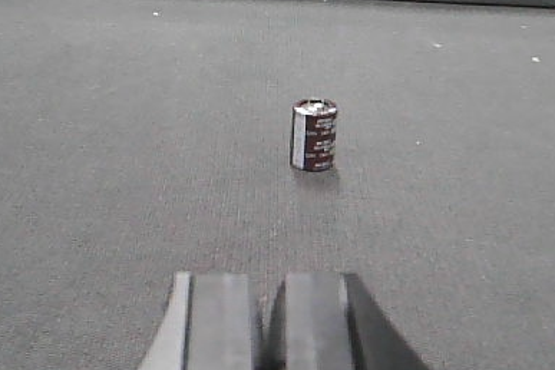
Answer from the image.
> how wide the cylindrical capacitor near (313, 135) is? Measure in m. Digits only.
0.029
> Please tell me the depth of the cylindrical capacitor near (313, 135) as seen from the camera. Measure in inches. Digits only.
18.6
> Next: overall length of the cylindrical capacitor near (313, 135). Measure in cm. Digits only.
4.9
